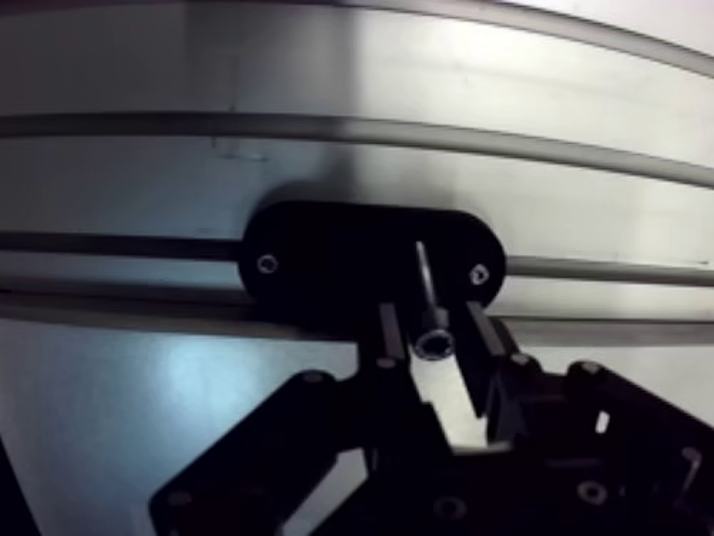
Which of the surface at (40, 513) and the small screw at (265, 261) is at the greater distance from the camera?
the surface at (40, 513)
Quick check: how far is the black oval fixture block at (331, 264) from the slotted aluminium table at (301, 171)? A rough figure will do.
about 0.04 metres
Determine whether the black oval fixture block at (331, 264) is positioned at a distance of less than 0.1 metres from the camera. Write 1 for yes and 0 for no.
0
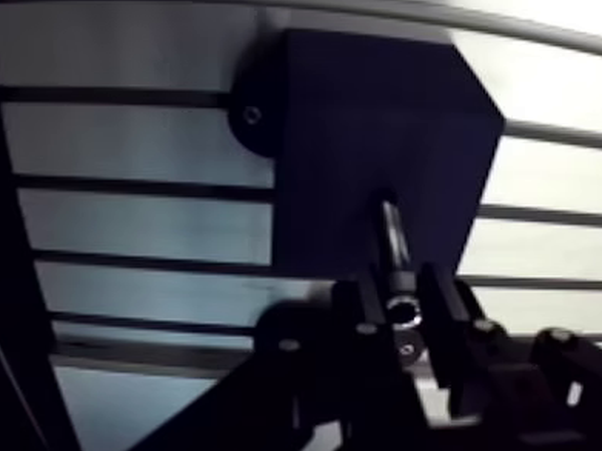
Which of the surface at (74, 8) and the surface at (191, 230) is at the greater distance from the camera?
the surface at (191, 230)
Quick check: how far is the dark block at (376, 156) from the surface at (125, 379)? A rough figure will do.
about 0.24 metres
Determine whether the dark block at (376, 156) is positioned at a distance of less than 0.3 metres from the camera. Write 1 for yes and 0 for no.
1
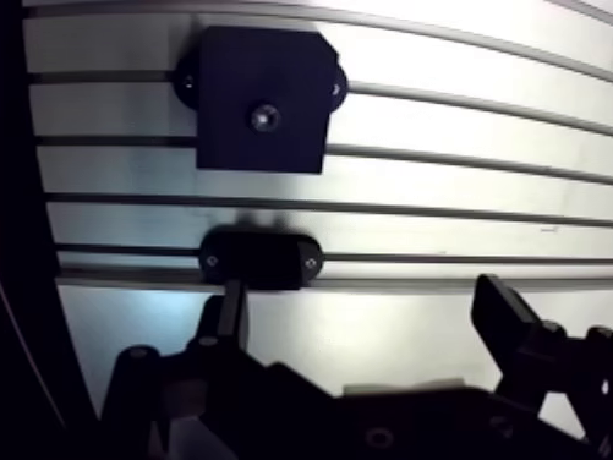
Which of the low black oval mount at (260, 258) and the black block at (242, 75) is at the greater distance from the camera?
the low black oval mount
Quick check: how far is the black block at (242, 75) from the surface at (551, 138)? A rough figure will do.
about 0.28 metres
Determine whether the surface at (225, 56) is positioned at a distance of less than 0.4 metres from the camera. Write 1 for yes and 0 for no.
1
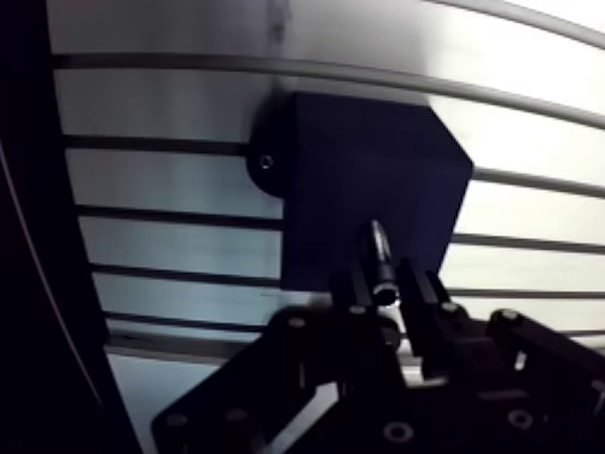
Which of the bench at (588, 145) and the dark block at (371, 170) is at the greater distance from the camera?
the bench
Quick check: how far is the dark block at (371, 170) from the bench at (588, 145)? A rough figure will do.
about 0.17 metres
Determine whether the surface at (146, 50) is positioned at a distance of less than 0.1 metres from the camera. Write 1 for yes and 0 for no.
0
